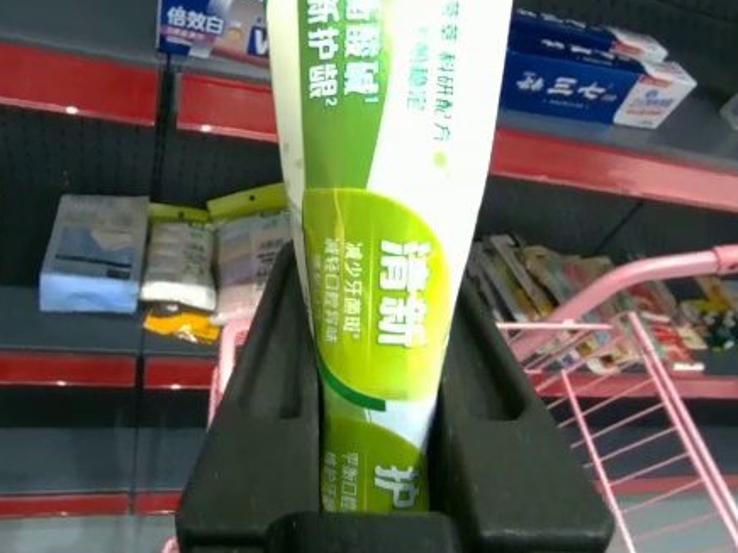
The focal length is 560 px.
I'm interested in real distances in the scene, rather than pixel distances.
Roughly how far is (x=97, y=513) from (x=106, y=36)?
0.875 meters

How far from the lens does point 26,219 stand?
29.74 inches

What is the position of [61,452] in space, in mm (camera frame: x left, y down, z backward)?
(548, 313, -947)

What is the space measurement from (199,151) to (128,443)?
0.561 metres

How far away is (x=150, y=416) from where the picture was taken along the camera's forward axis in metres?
1.035

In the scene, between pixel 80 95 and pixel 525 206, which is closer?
pixel 80 95

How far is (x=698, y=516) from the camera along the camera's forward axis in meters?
1.497

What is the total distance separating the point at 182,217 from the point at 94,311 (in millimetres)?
204

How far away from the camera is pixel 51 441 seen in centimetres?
95.0

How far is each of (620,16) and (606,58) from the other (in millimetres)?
333

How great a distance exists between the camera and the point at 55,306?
2.227ft

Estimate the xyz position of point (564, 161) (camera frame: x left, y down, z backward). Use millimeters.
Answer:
(-178, -106, -542)

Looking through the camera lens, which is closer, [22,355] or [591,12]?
[22,355]

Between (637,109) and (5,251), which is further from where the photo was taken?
(5,251)

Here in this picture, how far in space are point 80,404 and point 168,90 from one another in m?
0.808

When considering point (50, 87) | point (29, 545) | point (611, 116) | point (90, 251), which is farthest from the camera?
point (29, 545)

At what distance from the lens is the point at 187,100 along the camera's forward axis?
402 mm

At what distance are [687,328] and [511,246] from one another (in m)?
0.392

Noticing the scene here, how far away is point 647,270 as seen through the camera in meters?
0.600

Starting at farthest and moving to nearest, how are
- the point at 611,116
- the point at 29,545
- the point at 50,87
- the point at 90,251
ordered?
the point at 29,545 > the point at 90,251 > the point at 611,116 > the point at 50,87

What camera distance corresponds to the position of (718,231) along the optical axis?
3.650ft

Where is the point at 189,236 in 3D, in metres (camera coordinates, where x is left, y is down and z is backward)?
(0.265, -0.057, -0.794)

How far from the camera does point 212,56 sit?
0.413 m
